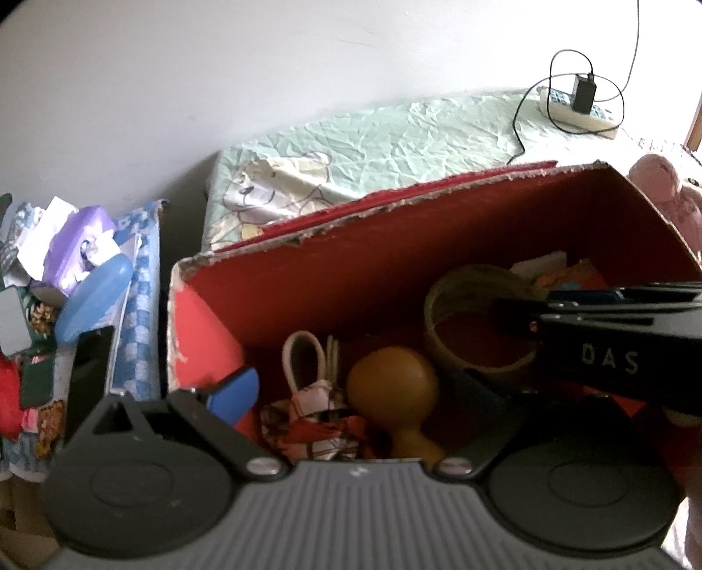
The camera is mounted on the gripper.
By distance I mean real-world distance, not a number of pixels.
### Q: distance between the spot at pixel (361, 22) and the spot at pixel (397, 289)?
0.449 m

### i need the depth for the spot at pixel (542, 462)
0.056 m

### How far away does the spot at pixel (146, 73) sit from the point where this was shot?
0.336 m

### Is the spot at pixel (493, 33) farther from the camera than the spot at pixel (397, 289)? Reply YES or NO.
YES

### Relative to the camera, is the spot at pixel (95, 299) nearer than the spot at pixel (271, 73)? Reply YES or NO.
YES

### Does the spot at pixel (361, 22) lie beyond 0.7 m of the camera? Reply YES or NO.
NO

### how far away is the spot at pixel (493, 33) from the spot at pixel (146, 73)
0.598 m

